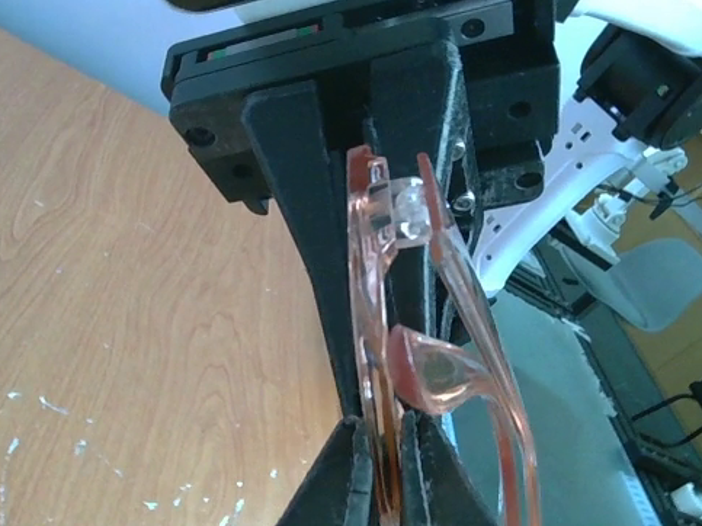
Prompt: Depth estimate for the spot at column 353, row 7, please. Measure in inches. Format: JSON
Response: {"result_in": 5.3}

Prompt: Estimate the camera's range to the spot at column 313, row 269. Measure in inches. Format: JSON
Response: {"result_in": 4.6}

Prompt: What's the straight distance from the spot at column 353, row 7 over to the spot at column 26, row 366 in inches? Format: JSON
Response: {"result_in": 14.0}

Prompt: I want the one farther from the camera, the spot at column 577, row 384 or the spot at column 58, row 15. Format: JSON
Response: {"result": "spot at column 577, row 384"}

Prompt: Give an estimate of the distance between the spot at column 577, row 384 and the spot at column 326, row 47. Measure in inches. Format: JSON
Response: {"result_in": 34.9}

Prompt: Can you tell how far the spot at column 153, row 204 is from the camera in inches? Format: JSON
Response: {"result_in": 22.6}

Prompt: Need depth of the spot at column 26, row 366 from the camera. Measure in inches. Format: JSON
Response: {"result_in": 15.3}

